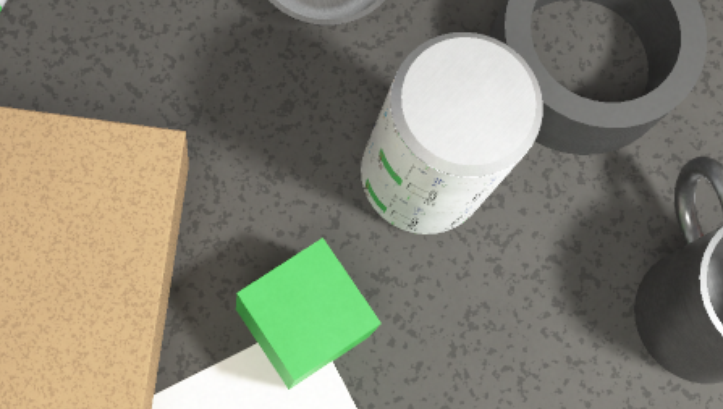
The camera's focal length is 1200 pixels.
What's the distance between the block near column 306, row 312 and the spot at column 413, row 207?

Around 7.3 cm

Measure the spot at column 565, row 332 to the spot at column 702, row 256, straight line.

Around 9.7 cm

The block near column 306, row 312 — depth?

Around 56.5 cm

